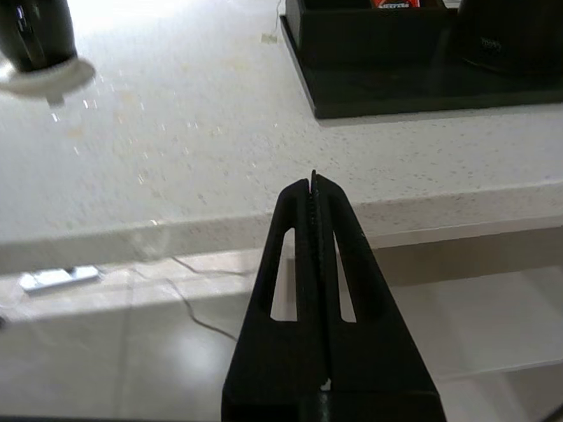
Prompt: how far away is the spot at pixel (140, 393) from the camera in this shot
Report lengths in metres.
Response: 1.076 metres

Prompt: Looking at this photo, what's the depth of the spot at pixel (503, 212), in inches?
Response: 13.6 inches

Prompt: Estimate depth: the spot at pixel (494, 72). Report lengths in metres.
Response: 0.447 metres

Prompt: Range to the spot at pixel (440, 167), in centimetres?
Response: 34.4 centimetres

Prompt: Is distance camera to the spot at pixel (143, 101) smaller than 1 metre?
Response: Yes

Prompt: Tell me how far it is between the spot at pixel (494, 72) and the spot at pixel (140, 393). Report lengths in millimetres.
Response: 1085 millimetres

